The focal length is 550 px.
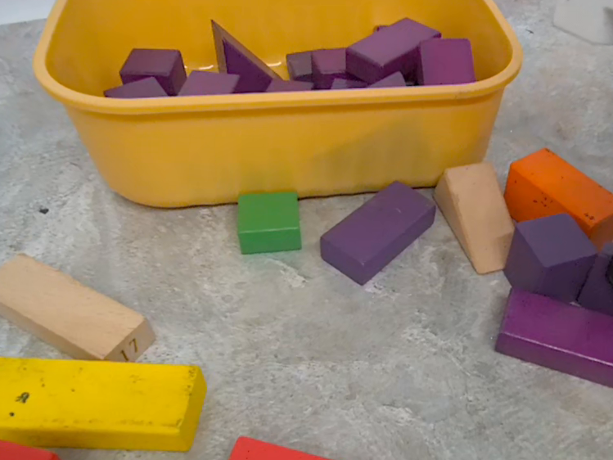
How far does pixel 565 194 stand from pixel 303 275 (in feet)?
0.48

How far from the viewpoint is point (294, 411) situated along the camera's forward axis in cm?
23.6

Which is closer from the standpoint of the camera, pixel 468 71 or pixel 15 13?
pixel 468 71

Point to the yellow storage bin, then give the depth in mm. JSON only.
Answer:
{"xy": [277, 146], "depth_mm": 298}

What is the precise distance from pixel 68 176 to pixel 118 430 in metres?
0.19

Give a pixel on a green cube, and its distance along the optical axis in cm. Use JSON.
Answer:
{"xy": [268, 222], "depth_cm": 30.2}

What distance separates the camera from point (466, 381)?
23.8 centimetres

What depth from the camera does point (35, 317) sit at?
266mm

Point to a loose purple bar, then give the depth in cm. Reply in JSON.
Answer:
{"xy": [377, 232], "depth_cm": 29.1}

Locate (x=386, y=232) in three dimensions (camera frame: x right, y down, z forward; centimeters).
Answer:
(4.4, 0.2, 29.1)

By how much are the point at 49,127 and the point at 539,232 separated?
1.040ft

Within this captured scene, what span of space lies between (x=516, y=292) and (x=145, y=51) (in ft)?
0.85

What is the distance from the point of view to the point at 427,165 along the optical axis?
314 millimetres

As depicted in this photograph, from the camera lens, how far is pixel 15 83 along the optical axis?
0.45m

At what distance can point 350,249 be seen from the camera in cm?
28.4

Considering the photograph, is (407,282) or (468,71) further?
(468,71)

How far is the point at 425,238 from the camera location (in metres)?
0.31

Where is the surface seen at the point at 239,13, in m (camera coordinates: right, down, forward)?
(-0.038, -0.130, 0.403)

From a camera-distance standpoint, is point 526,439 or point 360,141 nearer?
point 526,439

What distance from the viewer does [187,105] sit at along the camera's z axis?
27.9cm
